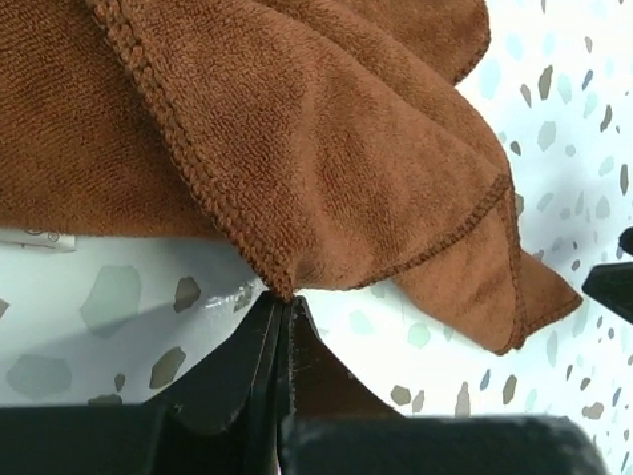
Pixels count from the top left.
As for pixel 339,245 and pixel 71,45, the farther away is pixel 339,245.
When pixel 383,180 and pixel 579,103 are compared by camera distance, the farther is pixel 579,103.
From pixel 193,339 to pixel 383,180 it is seventy-seven millimetres.
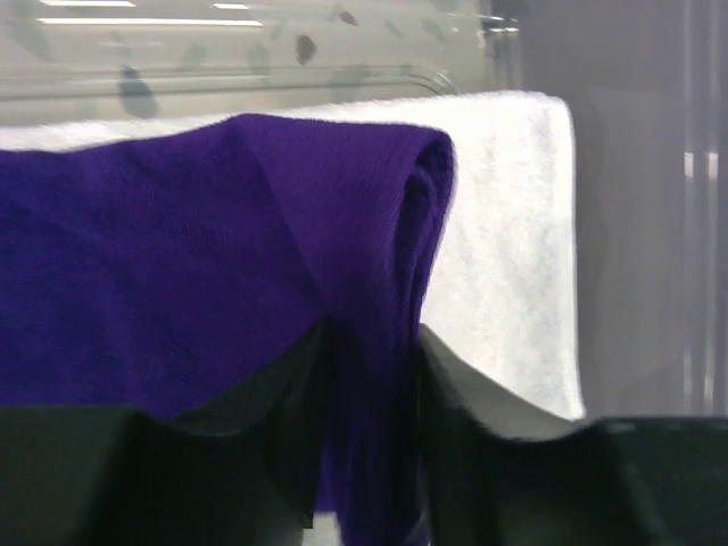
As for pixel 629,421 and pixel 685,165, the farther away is pixel 685,165.
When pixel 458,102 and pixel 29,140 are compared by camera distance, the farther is pixel 458,102.
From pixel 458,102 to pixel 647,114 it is eighty millimetres.
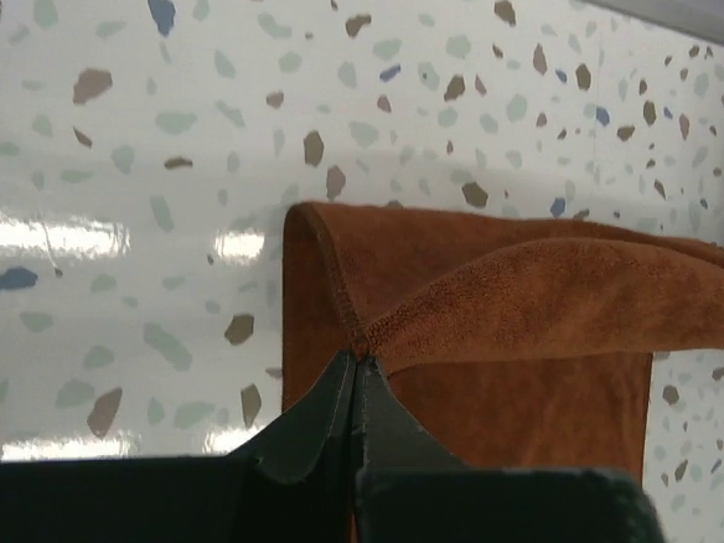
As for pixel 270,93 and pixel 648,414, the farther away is pixel 648,414.
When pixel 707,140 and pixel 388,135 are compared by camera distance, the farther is pixel 707,140.
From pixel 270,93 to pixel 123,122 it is seventy-nine millimetres.
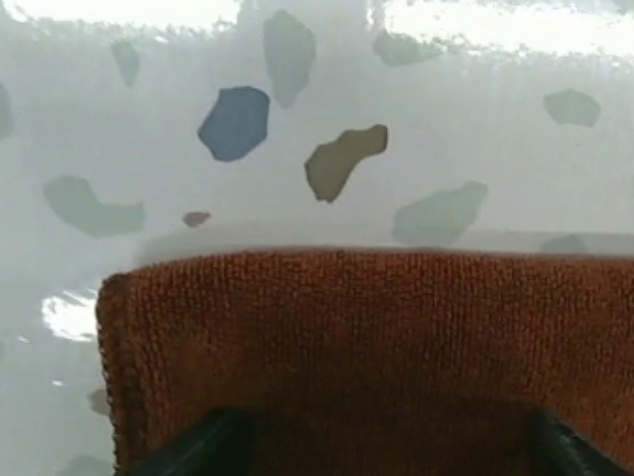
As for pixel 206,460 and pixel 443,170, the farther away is pixel 443,170.
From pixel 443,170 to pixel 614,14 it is forty-five millimetres.
